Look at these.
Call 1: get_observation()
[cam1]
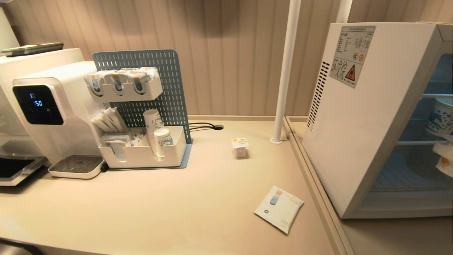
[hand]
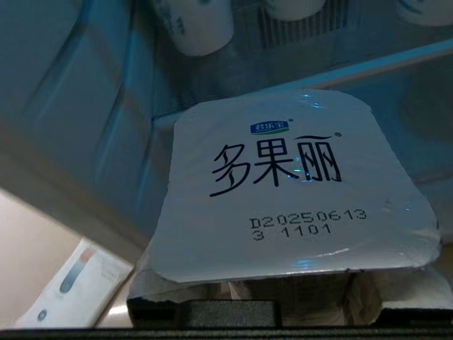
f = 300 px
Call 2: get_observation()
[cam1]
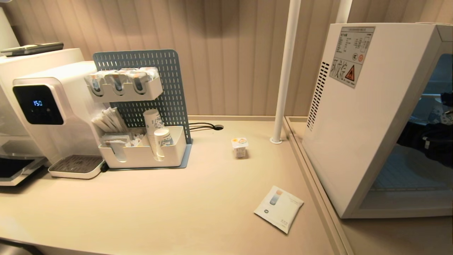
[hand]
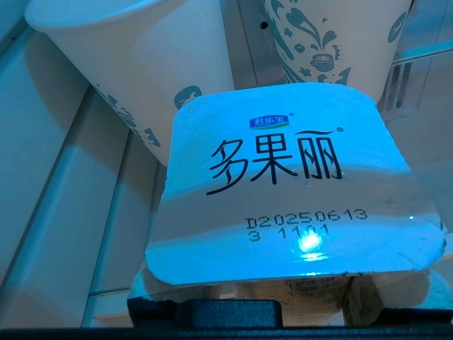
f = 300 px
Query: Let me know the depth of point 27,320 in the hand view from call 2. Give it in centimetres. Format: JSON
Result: {"answer_cm": 15.9}
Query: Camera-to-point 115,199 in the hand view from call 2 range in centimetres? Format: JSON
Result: {"answer_cm": 25.0}
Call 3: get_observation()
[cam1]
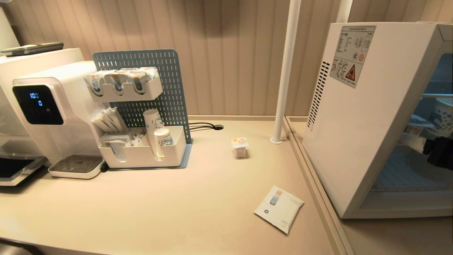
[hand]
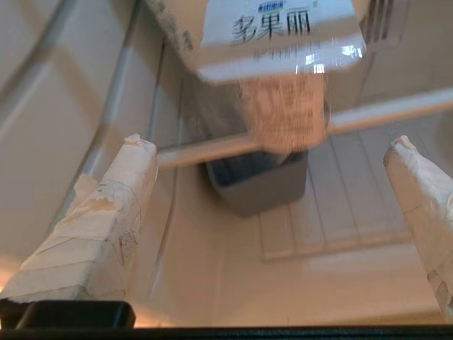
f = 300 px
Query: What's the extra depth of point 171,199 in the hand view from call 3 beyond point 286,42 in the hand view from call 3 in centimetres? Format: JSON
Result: {"answer_cm": 10.1}
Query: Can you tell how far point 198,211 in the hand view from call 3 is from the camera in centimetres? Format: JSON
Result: {"answer_cm": 26.8}
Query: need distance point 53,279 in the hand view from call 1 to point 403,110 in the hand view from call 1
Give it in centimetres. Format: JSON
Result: {"answer_cm": 49.7}
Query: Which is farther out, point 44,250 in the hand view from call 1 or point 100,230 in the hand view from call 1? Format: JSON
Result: {"answer": "point 44,250 in the hand view from call 1"}
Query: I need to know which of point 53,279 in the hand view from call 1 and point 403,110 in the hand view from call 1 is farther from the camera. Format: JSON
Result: {"answer": "point 53,279 in the hand view from call 1"}
